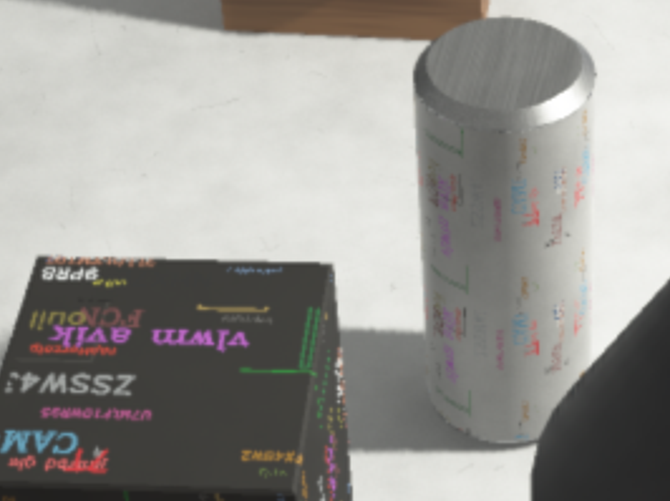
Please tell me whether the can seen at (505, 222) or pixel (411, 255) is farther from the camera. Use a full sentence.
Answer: Looking at the can seen at (505, 222) and pixel (411, 255), the one further back is pixel (411, 255).
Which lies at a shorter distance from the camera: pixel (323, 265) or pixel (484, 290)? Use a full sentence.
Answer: Pixel (323, 265) and pixel (484, 290) differ in depth, and the closer of them is pixel (323, 265).
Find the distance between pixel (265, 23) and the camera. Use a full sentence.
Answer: The scene depth at pixel (265, 23) is 86.9 cm.
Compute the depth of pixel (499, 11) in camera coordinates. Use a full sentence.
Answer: Pixel (499, 11) is at a depth of 87.6 cm.
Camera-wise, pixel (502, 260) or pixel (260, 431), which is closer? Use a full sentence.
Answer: Between pixel (260, 431) and pixel (502, 260), the nearer to the camera turns out to be pixel (260, 431).
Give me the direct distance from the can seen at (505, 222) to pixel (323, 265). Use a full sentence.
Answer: Measured point to point, the can seen at (505, 222) and pixel (323, 265) are 16.7 cm apart.
